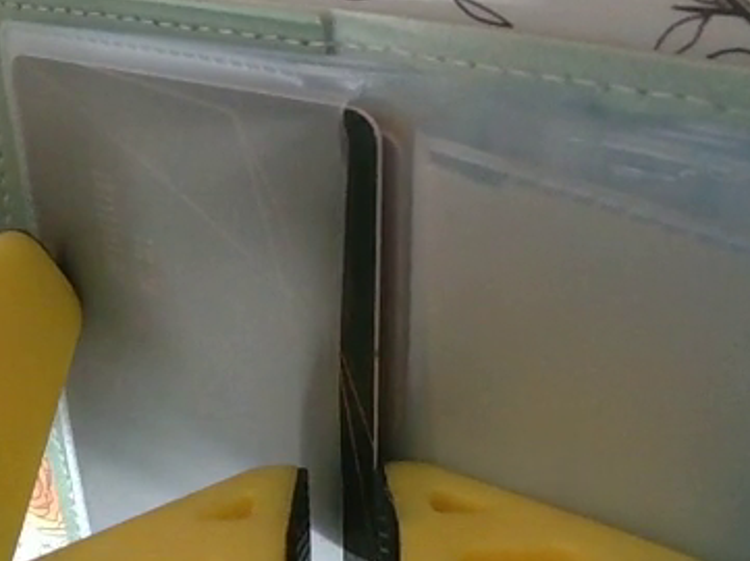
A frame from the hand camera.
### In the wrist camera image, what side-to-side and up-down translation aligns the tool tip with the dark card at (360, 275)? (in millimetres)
2 millimeters right and 28 millimeters up

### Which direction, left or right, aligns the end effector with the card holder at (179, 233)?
left

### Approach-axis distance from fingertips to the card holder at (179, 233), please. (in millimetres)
approximately 19 millimeters

